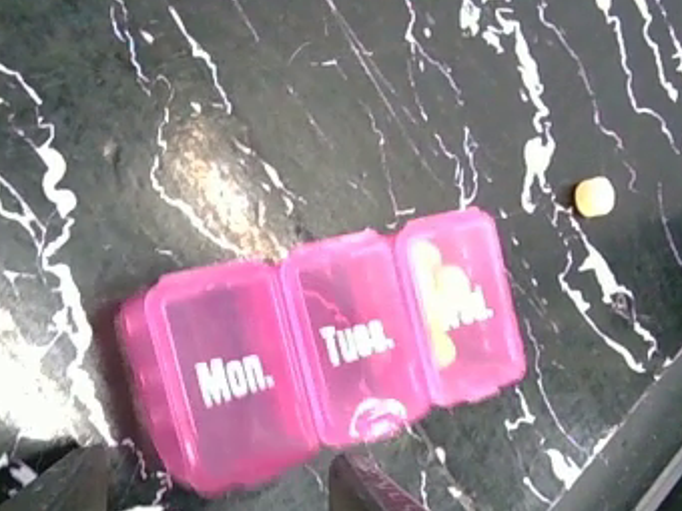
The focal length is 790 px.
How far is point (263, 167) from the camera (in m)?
0.172
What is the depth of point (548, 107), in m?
0.212
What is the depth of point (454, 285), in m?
0.164
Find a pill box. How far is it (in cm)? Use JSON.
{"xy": [452, 271], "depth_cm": 16.4}
